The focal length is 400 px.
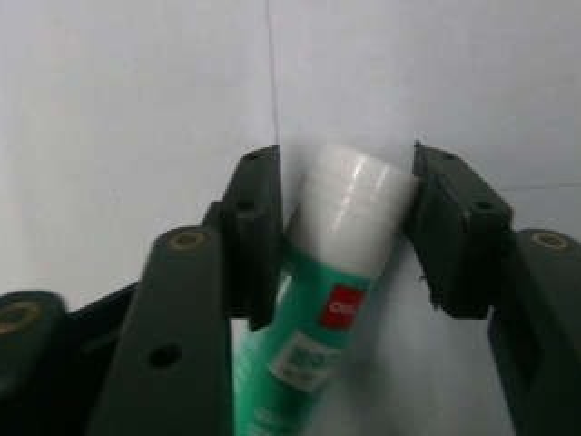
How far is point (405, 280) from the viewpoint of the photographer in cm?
10.8

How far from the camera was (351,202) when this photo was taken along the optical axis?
88 mm

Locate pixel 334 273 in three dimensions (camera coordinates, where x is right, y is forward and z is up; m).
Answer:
(0.010, 0.089, -0.013)

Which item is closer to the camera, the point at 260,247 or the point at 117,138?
the point at 260,247

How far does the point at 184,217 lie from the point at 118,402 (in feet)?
0.27

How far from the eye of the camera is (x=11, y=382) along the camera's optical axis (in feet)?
0.16

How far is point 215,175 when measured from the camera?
0.12 m

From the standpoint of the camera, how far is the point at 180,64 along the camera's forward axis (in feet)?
0.39

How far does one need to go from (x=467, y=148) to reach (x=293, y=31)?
0.189 feet

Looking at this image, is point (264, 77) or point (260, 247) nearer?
point (260, 247)

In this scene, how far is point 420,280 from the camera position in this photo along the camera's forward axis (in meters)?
0.11

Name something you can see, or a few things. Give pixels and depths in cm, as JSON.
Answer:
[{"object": "glue stick", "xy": [320, 300], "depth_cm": 8.9}]

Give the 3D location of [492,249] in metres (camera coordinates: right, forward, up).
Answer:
(0.037, 0.069, -0.006)

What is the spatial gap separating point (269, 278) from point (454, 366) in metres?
0.07

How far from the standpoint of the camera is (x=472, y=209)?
0.220ft

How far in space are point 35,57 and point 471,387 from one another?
16.4cm

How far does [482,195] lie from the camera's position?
71 millimetres

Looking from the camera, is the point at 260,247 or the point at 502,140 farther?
the point at 502,140
